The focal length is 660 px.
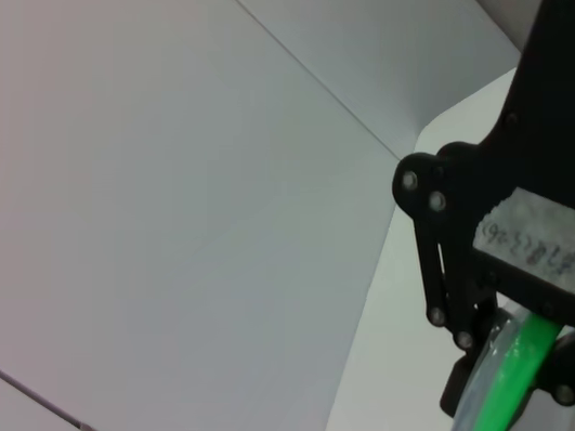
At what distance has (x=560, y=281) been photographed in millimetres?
126

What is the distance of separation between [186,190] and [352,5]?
0.31 meters

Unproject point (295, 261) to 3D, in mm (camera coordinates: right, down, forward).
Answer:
(7, 41, 588)

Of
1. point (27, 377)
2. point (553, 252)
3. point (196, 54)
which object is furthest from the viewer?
point (196, 54)

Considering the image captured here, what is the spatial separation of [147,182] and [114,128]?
49 mm

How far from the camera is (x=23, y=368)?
422 millimetres

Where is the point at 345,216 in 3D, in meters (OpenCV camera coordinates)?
(0.057, 0.001, 0.645)

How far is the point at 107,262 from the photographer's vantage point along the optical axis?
0.48 m

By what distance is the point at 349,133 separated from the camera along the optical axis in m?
0.68

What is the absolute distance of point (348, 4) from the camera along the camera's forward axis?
0.71 meters

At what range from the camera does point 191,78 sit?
1.906ft

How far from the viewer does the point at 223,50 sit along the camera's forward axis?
0.61 meters

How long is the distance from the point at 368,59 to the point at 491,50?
171 mm

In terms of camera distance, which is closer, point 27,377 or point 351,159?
point 27,377

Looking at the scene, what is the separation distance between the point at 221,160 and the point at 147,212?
3.59 inches

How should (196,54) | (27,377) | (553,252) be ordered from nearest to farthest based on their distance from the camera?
(553,252)
(27,377)
(196,54)

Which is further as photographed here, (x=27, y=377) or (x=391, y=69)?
(x=391, y=69)

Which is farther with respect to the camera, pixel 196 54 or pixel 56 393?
pixel 196 54

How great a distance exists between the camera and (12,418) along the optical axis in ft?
1.34

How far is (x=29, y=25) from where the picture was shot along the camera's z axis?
501 millimetres

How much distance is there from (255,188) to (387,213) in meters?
0.17

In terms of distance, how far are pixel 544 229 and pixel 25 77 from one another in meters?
0.45

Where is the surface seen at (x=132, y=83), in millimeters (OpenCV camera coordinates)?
(-126, -108, 542)
